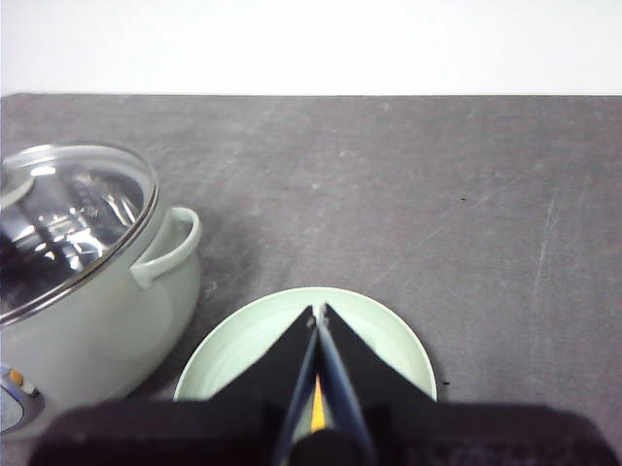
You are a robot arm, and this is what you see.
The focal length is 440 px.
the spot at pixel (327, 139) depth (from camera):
0.668 meters.
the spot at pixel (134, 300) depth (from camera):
0.326 meters.
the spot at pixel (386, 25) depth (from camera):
0.691 meters.
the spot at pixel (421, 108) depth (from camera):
0.709 meters.
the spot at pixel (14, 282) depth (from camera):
0.422 meters.
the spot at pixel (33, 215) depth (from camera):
0.429 meters.
